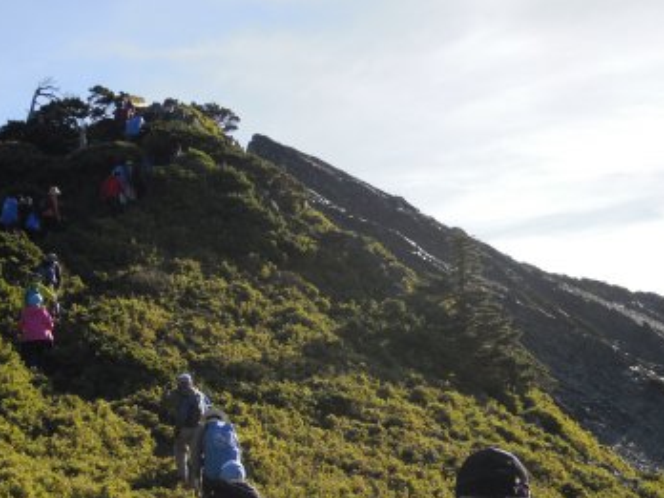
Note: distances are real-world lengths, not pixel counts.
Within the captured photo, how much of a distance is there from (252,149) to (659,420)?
101 ft

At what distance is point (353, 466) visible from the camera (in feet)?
57.0

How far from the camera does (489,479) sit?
346 cm

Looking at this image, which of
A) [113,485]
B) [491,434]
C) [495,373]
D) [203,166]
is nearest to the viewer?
[113,485]

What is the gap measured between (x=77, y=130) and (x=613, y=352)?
24.6m

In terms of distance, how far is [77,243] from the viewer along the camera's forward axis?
25.5m

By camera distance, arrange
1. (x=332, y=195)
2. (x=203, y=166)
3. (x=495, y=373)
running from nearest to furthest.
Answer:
(x=495, y=373)
(x=203, y=166)
(x=332, y=195)

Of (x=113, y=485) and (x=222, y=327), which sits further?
(x=222, y=327)

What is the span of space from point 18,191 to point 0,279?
344 inches

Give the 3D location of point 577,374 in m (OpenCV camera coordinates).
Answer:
(9.48, 4.92, 35.14)

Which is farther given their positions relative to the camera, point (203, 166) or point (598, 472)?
point (203, 166)

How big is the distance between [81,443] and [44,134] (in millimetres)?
25709

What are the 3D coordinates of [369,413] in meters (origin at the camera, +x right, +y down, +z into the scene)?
(0.86, 3.83, 20.63)

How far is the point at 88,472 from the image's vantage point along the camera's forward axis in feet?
43.0

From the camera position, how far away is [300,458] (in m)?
16.7

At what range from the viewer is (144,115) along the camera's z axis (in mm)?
40024

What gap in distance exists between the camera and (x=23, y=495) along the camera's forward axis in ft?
34.8

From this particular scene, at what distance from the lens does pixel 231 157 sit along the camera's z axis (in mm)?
35775

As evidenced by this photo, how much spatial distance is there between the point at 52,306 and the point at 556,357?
22.6 meters

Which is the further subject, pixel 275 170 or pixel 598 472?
pixel 275 170

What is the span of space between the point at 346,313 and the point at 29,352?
11.6 meters

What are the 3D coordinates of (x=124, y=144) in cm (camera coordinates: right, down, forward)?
(-782, -396, 3316)

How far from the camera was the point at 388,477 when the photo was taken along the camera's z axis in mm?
17306
